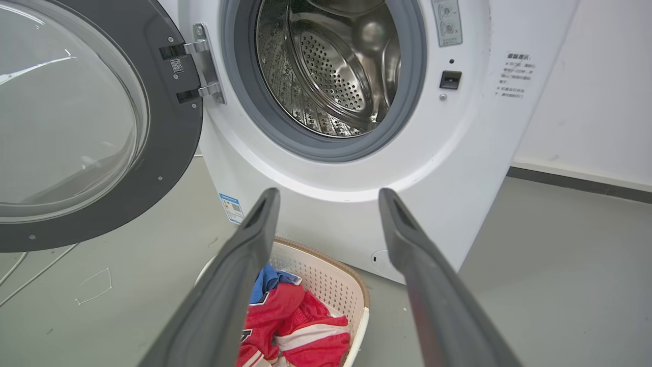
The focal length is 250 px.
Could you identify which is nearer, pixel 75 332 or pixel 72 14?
pixel 72 14

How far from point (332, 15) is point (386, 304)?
0.75 metres

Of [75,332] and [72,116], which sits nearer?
[72,116]

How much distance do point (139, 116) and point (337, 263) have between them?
43.2cm

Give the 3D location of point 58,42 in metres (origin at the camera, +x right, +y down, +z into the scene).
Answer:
(-0.347, -0.183, 0.312)

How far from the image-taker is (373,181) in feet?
1.50

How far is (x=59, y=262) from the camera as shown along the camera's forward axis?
0.72 meters

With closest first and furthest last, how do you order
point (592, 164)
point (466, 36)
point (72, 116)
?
point (466, 36) < point (72, 116) < point (592, 164)

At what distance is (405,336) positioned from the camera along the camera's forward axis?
0.52 metres

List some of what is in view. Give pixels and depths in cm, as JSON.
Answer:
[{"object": "side label", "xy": [514, 76], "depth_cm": 26.9}, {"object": "basket", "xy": [331, 278], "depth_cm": 52.4}]

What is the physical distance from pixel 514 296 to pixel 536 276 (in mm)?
97

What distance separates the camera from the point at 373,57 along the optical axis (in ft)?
2.26

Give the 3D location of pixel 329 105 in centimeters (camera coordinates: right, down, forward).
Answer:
(2.0, -24.6, 82.0)

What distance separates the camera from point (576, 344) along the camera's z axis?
477 mm

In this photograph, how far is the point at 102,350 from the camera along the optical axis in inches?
20.51

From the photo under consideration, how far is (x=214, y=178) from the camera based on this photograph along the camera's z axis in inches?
25.66

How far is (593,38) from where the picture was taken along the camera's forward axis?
61.4cm

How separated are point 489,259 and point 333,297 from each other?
1.414ft
